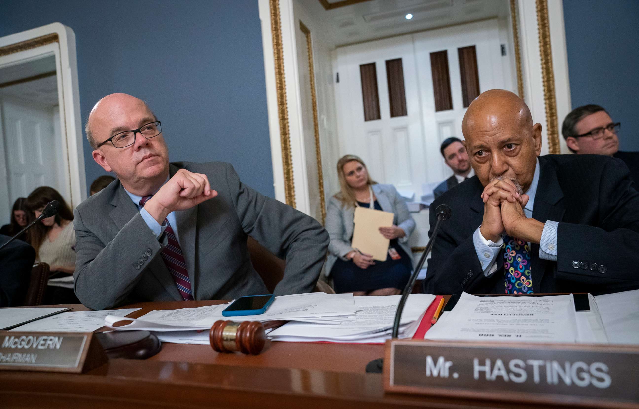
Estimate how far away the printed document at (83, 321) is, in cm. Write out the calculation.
Opposite edges: (12, 330), (139, 308)
Actual size parallel to the image plane ≈ 29.9 cm
Size in the image = sqrt((139 - 12)^2 + (330 - 308)^2) = 129 px
Focal length ≈ 440 px
Depth = focal length * actual size / size in the image = 440 * 29.9 / 129 = 102.0 cm
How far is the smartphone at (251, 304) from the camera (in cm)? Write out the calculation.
Opposite edges: (222, 314), (274, 296)
Actual size parallel to the image plane ≈ 11.7 cm
Size in the image = sqrt((274 - 222)^2 + (314 - 296)^2) = 55 px
Depth = focal length * actual size / size in the image = 440 * 11.7 / 55 = 93.6 cm
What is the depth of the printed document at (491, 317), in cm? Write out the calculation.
Opposite edges: (426, 333), (577, 336)
Actual size parallel to the image plane ≈ 24.9 cm
Size in the image = sqrt((577 - 426)^2 + (336 - 333)^2) = 151 px
Depth = focal length * actual size / size in the image = 440 * 24.9 / 151 = 72.6 cm
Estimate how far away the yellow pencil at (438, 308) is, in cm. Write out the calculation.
Opposite edges: (444, 297), (432, 324)
Actual size parallel to the image plane ≈ 5.4 cm
Size in the image = sqrt((444 - 432)^2 + (324 - 297)^2) = 30 px
Depth = focal length * actual size / size in the image = 440 * 5.4 / 30 = 79.2 cm
